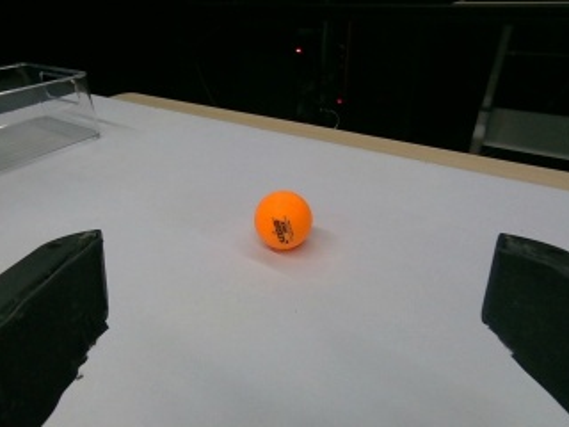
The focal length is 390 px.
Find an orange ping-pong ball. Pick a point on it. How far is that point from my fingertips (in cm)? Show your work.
Where the fingertips would meet: at (285, 235), depth ≈ 11.2 cm
Orange ping-pong ball: at (283, 217), depth ≈ 25.2 cm
Forward = object depth − fingertip depth = 25.2 − 11.2 = 14.0 cm
Right of the fingertips ≈ 1.0 cm
Down from the fingertips ≈ -0.3 cm
Total distance = √(forward² + right² + down²) = √(14.0² + 1.0² + (-0.3)²) = 14.0 cm
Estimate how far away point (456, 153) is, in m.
0.430
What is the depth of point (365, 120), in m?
1.604
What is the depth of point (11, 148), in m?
0.417
